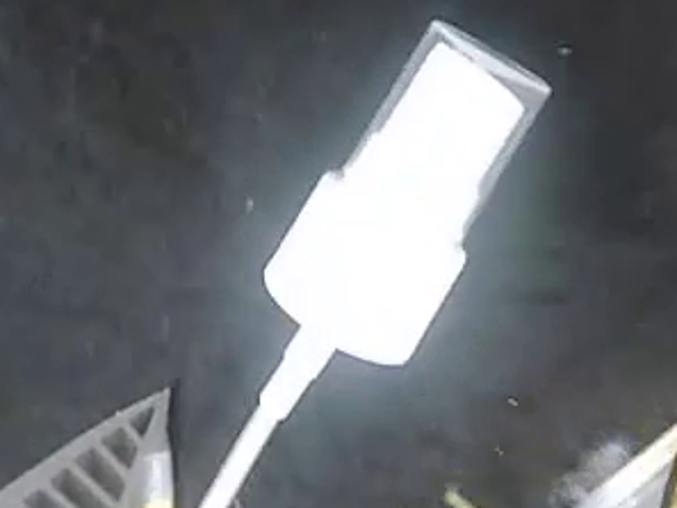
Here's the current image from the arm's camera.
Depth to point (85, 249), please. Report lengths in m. 0.180
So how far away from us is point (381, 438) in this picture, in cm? 18.0
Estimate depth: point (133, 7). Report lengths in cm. 16.4
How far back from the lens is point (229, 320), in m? 0.178
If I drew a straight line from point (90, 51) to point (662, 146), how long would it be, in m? 0.091
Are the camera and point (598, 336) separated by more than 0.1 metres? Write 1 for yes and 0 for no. 1
